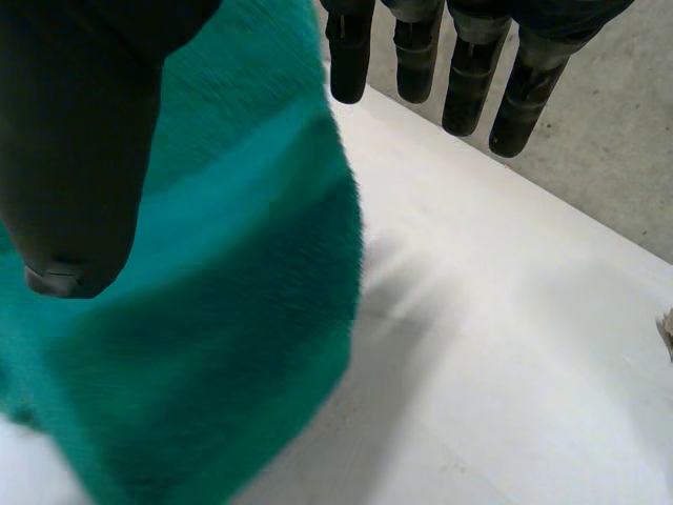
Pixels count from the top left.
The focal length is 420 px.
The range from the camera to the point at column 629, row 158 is 547 mm.
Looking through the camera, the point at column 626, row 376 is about 264 mm away.
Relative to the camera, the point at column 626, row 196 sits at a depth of 561 mm.
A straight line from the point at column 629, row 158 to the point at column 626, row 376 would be 404 mm long.
